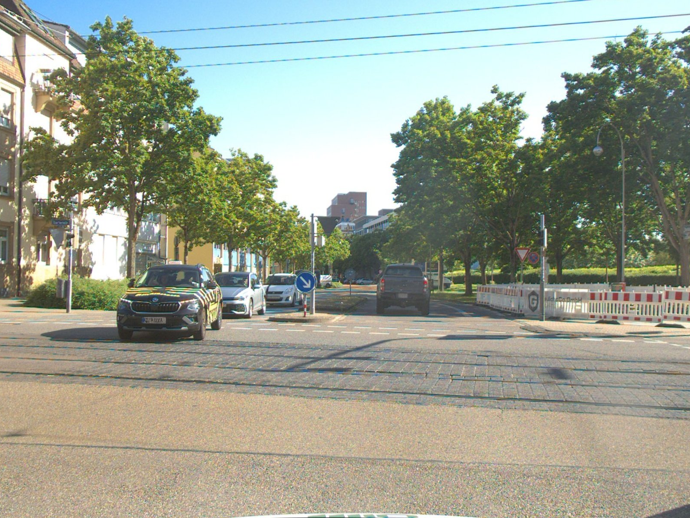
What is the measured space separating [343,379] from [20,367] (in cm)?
461

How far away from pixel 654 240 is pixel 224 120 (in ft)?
107

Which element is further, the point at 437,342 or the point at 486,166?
the point at 486,166

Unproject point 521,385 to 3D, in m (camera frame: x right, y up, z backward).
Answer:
(2.21, -1.51, -8.81)

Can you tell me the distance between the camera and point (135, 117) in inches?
1265

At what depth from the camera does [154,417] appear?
6.78 metres

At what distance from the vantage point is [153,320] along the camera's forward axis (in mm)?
13580

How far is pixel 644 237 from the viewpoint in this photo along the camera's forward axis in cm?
5143

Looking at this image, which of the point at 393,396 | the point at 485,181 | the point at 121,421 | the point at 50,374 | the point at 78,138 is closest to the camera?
the point at 121,421

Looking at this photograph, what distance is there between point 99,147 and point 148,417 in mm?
34411

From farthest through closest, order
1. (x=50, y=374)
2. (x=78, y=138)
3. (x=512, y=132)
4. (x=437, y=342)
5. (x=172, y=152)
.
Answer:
(x=512, y=132) → (x=78, y=138) → (x=172, y=152) → (x=437, y=342) → (x=50, y=374)

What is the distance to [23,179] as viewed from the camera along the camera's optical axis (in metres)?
37.6

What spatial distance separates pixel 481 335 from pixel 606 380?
7401mm

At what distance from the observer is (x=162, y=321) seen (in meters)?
13.6

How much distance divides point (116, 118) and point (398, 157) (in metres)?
27.1

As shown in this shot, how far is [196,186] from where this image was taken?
37.1m

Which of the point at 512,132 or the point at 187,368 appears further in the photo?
the point at 512,132

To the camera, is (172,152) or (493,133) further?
(493,133)

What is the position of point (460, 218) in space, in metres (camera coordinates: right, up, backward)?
(7.97, 2.64, -48.32)

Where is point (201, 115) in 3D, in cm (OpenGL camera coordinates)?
(-726, 692, -3509)

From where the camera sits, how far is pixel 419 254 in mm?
71445

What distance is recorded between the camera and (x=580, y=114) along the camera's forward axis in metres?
33.3

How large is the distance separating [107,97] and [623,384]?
26.9 meters
